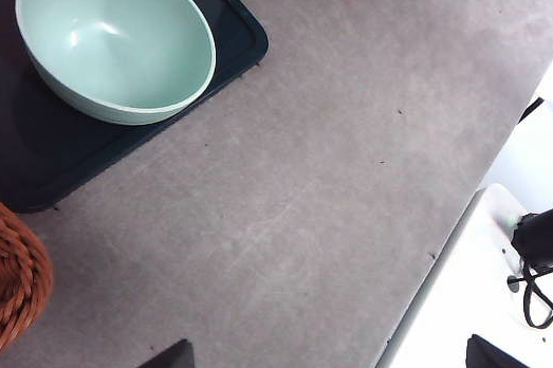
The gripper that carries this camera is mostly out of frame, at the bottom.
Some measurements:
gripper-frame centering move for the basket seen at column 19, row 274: left by 6.2 inches, then down by 1.3 inches
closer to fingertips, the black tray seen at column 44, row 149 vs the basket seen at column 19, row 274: basket
